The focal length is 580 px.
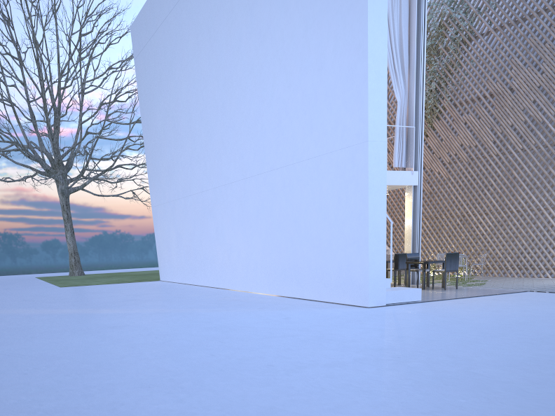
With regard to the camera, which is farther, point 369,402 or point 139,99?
point 139,99

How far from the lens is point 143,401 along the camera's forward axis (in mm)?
2293

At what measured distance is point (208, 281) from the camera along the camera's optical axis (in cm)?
952

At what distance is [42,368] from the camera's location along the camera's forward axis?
3.14 metres

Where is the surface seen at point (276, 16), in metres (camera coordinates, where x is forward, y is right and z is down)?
(7.06, 0.01, -1.78)

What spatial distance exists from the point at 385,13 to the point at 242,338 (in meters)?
3.06

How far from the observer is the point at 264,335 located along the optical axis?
3981mm

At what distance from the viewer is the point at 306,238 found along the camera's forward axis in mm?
6509

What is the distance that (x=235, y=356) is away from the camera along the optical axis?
3.25 m

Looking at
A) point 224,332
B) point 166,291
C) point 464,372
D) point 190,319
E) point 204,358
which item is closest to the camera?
point 464,372

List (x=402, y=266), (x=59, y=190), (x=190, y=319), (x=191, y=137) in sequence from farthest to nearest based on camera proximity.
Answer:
(x=59, y=190), (x=191, y=137), (x=402, y=266), (x=190, y=319)

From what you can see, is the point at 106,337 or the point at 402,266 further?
the point at 402,266

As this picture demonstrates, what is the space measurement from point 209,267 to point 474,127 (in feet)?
14.5

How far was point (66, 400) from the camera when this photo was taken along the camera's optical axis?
7.78 ft

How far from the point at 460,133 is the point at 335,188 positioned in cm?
444

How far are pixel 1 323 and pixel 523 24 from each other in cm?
748

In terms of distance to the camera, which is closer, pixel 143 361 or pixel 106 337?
pixel 143 361

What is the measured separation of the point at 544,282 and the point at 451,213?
106 inches

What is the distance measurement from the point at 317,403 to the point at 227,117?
259 inches

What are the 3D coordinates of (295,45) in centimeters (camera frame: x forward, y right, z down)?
(669, 19, -146)

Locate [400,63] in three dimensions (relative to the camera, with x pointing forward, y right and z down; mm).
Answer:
(8183, 1503, -1623)

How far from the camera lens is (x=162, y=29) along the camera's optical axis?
35.1 feet
